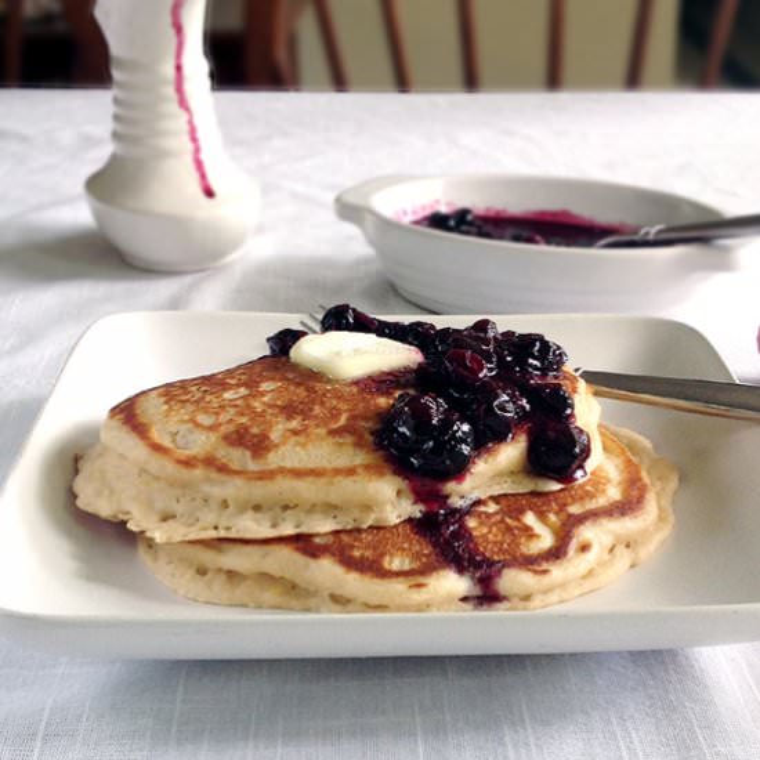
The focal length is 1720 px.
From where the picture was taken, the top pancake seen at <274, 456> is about 0.40 metres away.
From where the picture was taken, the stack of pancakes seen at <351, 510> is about 0.39 metres away.
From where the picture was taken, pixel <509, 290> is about 0.55 metres away.
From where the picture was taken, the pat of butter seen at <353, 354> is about 0.44 metres away.
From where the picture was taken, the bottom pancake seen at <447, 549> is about 0.39 metres away.
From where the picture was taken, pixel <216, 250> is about 0.62 metres away.
